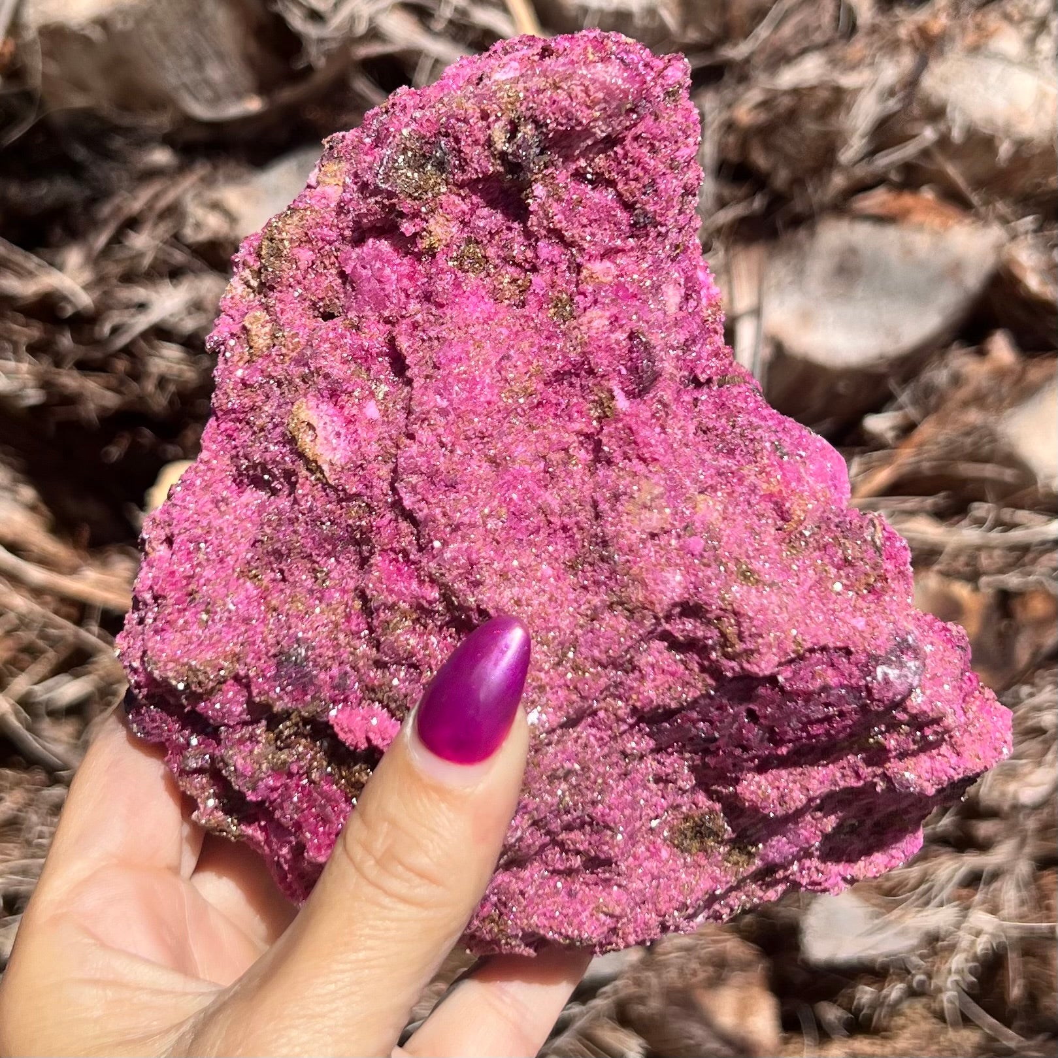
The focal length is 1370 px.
Report the depth value at the pink mineral specimen near (x=546, y=502). Answer in mm.

176 millimeters

How wide do my fingers need to spread to hold the pink mineral specimen near (x=546, y=502) in mm?

113 millimeters

